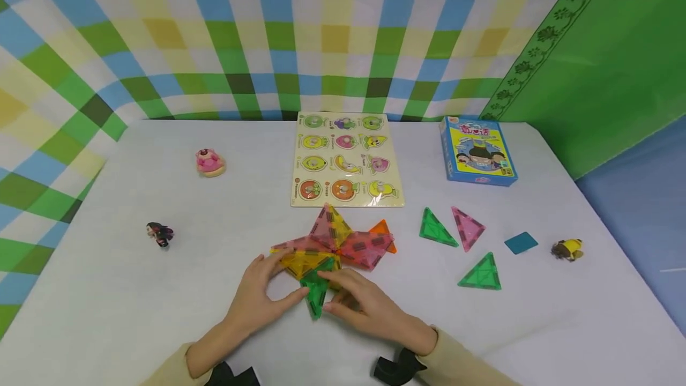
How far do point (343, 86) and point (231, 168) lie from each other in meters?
0.32

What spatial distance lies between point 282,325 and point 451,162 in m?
0.47

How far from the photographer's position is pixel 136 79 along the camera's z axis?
20.70 inches

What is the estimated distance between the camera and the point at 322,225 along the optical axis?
0.43m

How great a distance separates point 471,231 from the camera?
47.1cm

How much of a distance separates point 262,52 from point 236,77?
95 mm

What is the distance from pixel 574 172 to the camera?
0.58 m

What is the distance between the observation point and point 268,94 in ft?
1.96

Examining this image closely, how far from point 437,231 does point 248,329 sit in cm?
35.2

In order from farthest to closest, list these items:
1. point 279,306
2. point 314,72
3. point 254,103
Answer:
point 254,103 → point 314,72 → point 279,306

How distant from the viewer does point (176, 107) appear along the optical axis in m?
0.59

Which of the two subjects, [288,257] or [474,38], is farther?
[474,38]

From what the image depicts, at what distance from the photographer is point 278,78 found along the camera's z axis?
0.57 meters

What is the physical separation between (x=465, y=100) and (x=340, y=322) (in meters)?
0.60

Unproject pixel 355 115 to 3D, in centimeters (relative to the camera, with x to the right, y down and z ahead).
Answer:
(4.1, -21.8, 62.9)

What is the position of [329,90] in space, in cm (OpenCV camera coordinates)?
(-2.2, -26.5, 57.8)

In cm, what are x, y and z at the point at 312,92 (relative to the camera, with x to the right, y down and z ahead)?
(-6.1, -26.2, 58.4)

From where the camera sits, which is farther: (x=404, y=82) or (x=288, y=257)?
(x=404, y=82)

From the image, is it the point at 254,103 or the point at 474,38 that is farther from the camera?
the point at 254,103

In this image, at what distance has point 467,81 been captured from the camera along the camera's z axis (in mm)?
568

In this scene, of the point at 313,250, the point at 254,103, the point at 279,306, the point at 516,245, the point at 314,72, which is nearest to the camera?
the point at 279,306

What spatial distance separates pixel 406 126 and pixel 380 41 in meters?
0.22

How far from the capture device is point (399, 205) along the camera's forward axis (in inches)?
19.59
